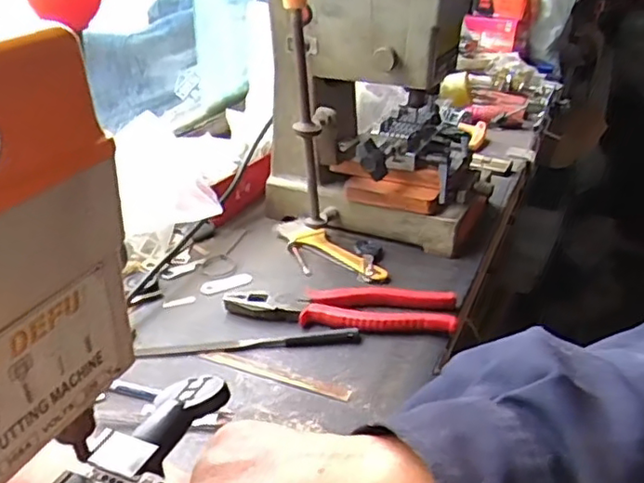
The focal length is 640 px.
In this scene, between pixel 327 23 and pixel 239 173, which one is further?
pixel 239 173

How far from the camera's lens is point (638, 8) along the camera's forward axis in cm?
130.0

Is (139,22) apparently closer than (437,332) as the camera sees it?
No

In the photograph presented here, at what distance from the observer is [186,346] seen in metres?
0.512

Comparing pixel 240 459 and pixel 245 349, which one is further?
pixel 245 349

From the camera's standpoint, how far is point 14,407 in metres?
0.212

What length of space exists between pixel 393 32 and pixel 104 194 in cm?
38.5

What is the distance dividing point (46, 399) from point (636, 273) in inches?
61.12

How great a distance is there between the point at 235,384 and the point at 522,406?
0.923 feet

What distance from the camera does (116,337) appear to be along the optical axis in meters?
0.251

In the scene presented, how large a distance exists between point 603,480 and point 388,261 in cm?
39.3

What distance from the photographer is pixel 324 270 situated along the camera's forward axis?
59.5 cm

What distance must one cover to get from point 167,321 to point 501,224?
0.349 metres

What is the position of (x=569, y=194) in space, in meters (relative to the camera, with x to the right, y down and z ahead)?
(0.560, -0.106, 1.409)

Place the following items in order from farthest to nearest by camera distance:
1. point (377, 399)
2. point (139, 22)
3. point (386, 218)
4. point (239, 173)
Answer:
point (139, 22), point (239, 173), point (386, 218), point (377, 399)

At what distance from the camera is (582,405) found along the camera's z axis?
239 millimetres

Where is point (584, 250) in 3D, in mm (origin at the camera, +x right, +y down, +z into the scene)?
(620, 21, 1464)

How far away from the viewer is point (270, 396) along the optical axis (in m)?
0.470

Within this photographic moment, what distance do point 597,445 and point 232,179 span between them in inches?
20.24

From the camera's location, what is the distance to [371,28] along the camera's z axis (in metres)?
0.554

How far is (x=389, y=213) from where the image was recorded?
2.046ft

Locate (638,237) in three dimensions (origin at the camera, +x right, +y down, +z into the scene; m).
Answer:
(0.772, -0.010, 1.504)

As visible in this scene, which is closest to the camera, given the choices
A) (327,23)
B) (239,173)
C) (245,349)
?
(245,349)
